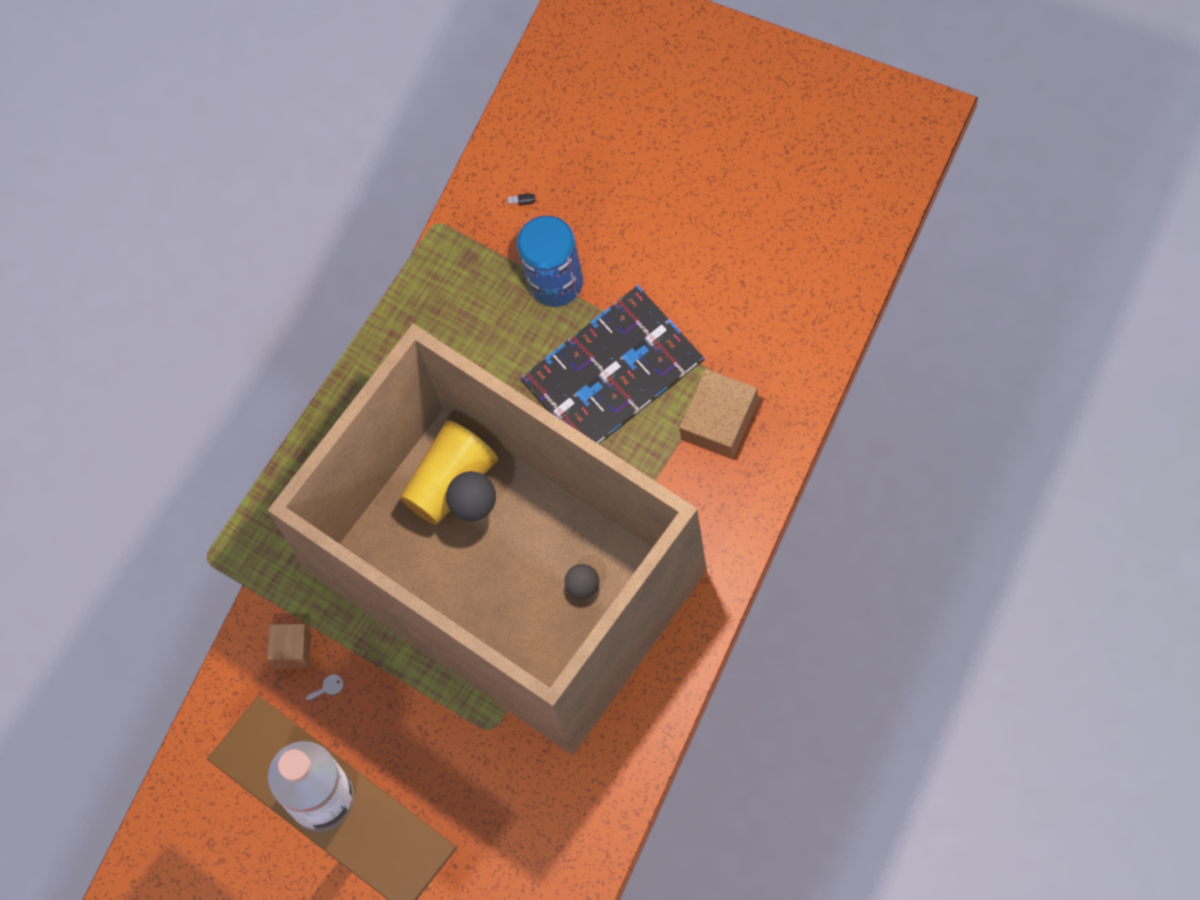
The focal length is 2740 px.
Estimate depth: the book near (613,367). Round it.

10 feet.

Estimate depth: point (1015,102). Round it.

14 feet.

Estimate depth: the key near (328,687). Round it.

10 feet.

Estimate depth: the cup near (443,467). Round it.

10 feet.

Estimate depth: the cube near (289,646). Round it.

10 feet.

